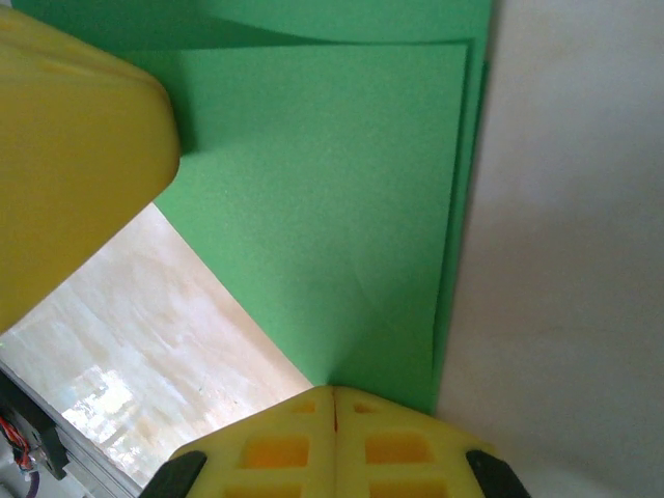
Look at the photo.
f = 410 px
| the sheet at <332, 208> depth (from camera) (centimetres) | 6.9 |
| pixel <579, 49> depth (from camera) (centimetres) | 4.4 |
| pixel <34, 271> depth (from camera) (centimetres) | 5.3 |
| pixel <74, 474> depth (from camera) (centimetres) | 30.0 |
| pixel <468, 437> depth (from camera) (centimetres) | 6.8 |
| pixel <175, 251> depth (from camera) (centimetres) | 10.5 |
